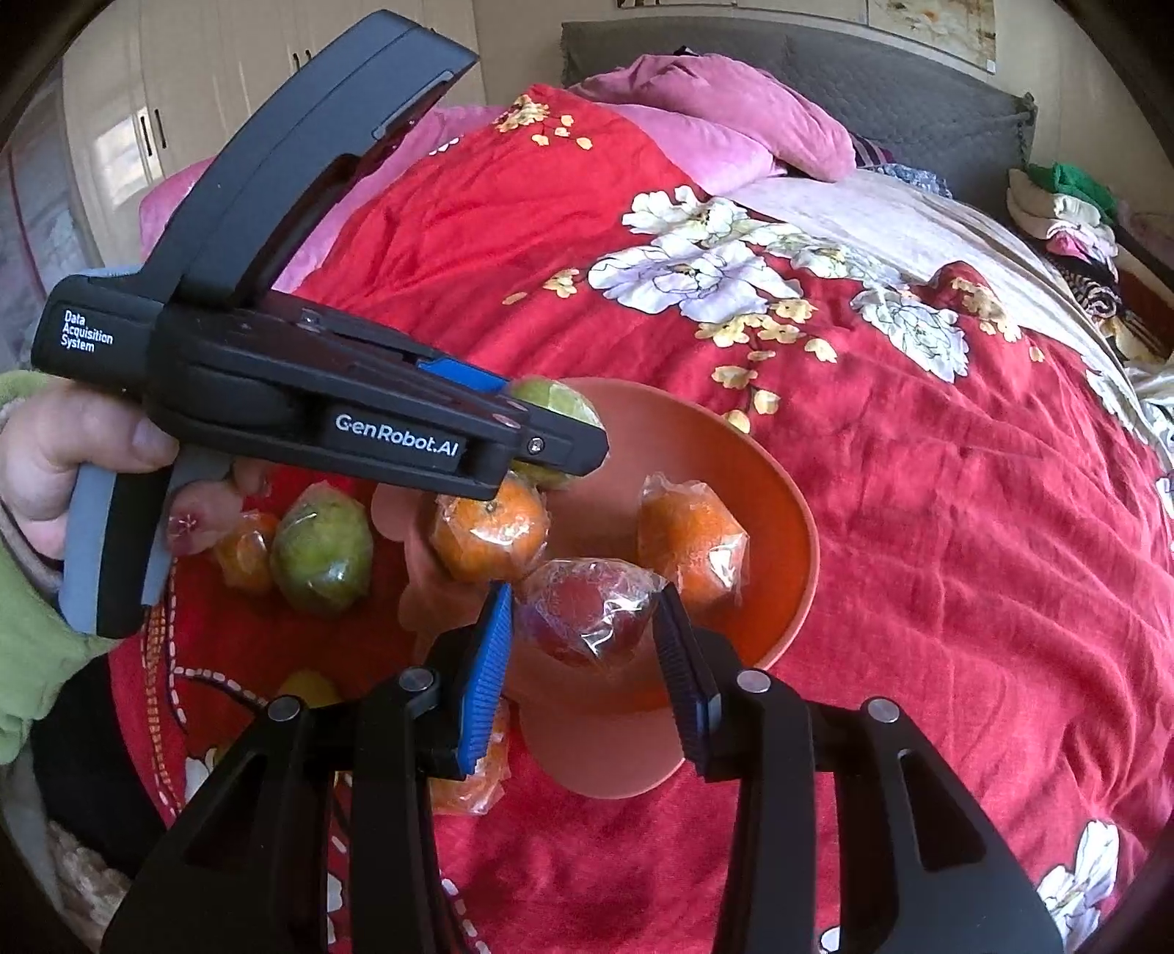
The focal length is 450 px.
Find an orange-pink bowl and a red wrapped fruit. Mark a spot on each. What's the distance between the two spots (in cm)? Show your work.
Orange-pink bowl: at (734, 448), depth ≈ 17.3 cm
Red wrapped fruit: at (588, 617), depth ≈ 10.6 cm
Gap across the image ≈ 7.6 cm
Depth gap = 17.3 − 10.6 = 6.7 cm
Total distance = √(gap across the image² + depth gap²) = √(7.6² + 6.7²) = 10.1 cm
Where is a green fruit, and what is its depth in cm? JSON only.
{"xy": [558, 397], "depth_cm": 16.1}
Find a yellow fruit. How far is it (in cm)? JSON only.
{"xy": [309, 690], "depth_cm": 12.9}
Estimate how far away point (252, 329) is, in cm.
6.6
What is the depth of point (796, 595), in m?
0.12
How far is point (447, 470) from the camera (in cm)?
9.4
